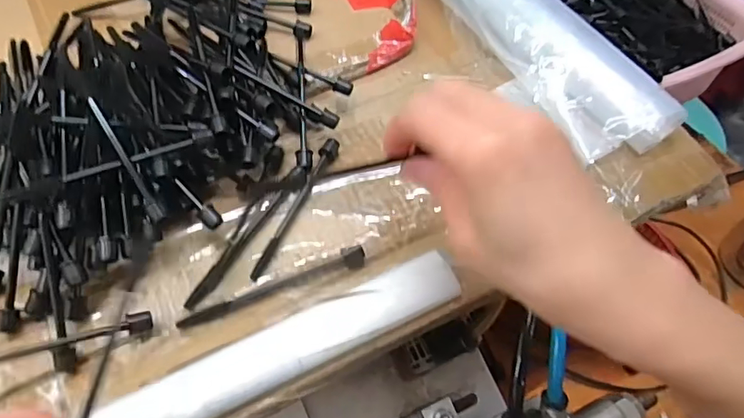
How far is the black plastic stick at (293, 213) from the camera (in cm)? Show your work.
Opposite edges: (336, 140), (250, 277)
Real span: about 9.3 cm
Apparent span = sqrt((336 - 250)^2 + (277 - 140)^2) = 162 px
Focal length: about 520 px
Depth = focal length * real span / apparent span = 520 * 9.3 / 162 = 29.9 cm
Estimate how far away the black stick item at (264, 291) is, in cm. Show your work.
Opposite edges: (178, 321), (365, 253)
Real span: about 10.4 cm
Apparent span = sqrt((365 - 178)^2 + (321 - 253)^2) = 199 px
Depth = focal length * real span / apparent span = 520 * 10.4 / 199 = 27.2 cm
